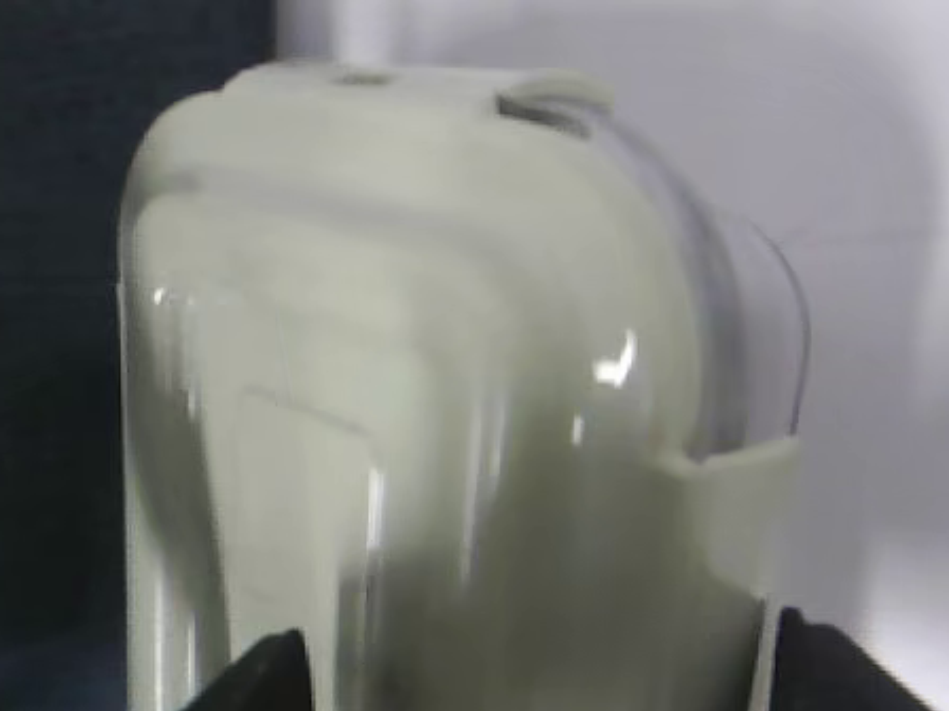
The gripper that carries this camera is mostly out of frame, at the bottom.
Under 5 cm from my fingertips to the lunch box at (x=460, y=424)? Yes.
